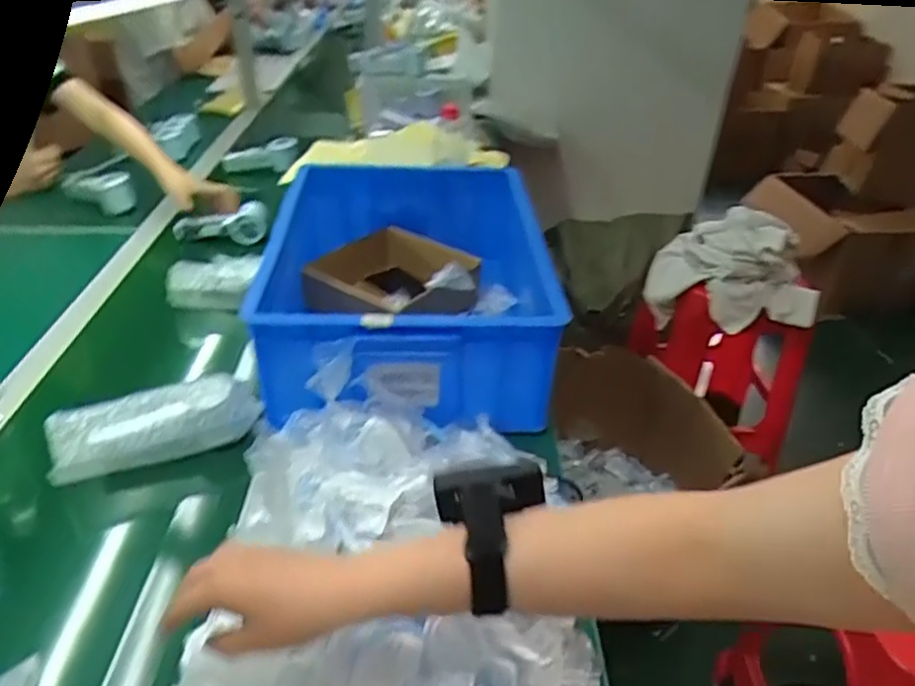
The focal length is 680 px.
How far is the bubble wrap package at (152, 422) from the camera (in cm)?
73.4
